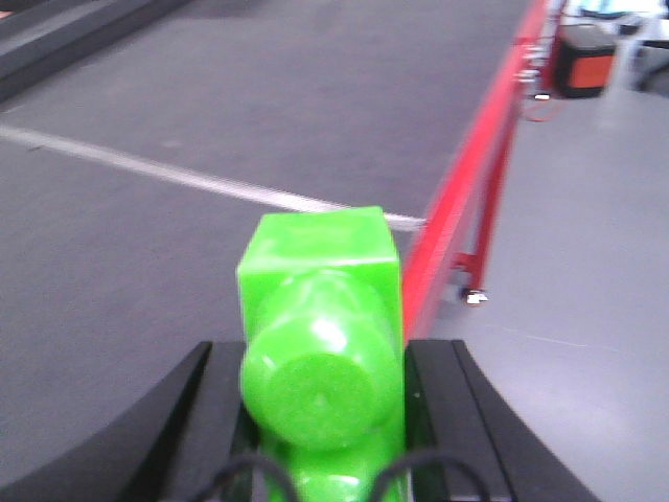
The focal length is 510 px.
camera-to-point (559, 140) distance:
2158 mm
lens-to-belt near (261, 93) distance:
986 mm
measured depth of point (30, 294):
628 mm
